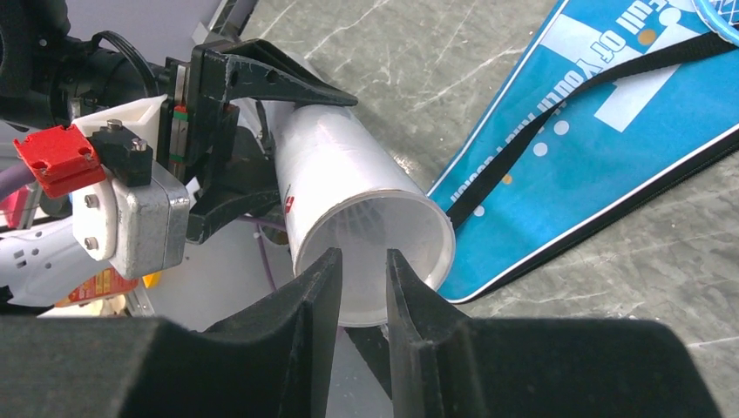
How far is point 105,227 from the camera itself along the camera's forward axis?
5.76 inches

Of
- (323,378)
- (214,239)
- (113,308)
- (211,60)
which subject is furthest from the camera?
(113,308)

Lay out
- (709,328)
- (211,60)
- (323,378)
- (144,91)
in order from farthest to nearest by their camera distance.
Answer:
(709,328) → (144,91) → (211,60) → (323,378)

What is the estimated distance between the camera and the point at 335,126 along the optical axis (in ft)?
0.698

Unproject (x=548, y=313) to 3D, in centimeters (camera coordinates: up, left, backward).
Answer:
(-9.8, -15.8, -34.5)

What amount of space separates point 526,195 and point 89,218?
31.3cm

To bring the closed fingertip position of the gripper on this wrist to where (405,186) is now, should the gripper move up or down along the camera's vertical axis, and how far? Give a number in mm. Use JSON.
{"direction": "up", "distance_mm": 27}

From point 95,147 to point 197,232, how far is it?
8.7cm

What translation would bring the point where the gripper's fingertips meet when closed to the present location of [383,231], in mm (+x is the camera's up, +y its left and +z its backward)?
(7, -9, -31)

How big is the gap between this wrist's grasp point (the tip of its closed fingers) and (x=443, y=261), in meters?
0.040

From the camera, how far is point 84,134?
5.73 inches

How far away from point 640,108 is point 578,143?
0.161 feet

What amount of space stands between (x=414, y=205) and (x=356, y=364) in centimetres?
35.7

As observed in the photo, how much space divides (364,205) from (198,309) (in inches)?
23.11

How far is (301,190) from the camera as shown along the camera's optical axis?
0.544 feet

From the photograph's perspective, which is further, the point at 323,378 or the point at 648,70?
the point at 648,70

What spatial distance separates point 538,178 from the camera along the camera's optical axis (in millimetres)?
333

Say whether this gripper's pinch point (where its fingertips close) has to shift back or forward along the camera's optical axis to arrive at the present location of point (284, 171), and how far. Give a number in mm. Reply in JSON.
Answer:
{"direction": "forward", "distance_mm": 49}

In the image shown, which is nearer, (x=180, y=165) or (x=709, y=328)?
(x=180, y=165)

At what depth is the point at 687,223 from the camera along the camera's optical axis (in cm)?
28.8

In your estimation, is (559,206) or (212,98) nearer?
(212,98)

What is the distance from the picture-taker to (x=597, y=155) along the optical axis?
0.306 m

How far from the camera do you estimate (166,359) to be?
0.035 meters

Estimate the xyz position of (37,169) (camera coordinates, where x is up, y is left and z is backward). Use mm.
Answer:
(12, 111, -122)

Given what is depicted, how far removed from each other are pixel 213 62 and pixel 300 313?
0.463 feet

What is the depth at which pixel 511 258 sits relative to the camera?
0.342 meters

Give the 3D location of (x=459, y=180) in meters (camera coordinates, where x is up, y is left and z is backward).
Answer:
(0.026, -0.080, -0.365)
